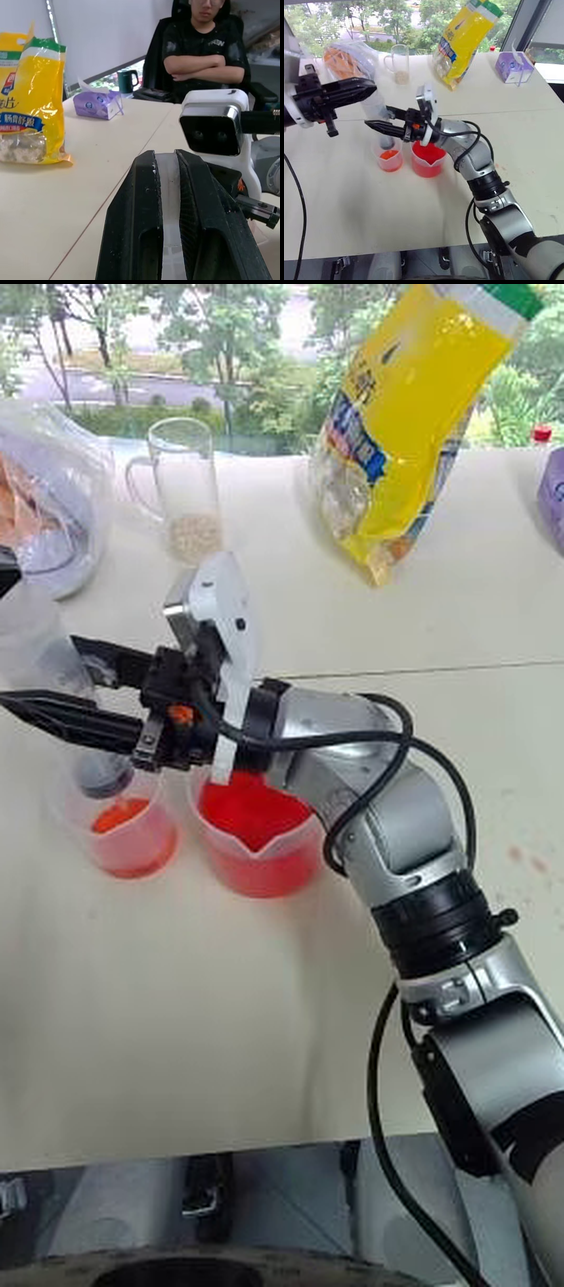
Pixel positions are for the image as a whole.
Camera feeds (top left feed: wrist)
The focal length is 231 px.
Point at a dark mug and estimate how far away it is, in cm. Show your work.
Pixel: (126, 81)
Opposite edges: (128, 70), (128, 93)
Apparent size = 93 - 70 = 23 px
Physical size ≈ 14.7 cm
Distance from the camera = focal length · physical size / apparent size = 231 · 14.7 / 23 = 147.6 cm
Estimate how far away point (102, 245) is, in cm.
5.9
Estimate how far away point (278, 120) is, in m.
0.144
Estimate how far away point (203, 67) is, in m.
1.058
